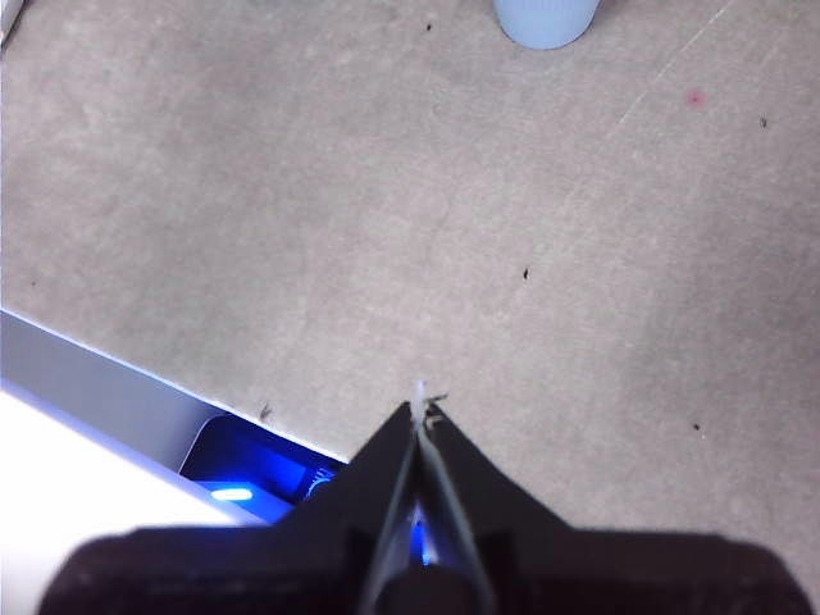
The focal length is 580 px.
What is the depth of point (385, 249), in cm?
32.8
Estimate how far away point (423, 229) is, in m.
0.327
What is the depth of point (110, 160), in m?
0.369
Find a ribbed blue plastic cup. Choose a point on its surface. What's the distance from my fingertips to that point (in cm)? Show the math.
Where the fingertips would meet: at (419, 416), depth ≈ 13.4 cm
Ribbed blue plastic cup: at (540, 24), depth ≈ 31.1 cm
Forward = object depth - fingertip depth = 31.1 - 13.4 = 17.7 cm
Right of the fingertips ≈ 6.4 cm
Down from the fingertips ≈ -17.6 cm
Distance = sqrt(forward^2 + right^2 + down^2) = sqrt(17.7^2 + 6.4^2 + (-17.6)^2) = 25.8 cm
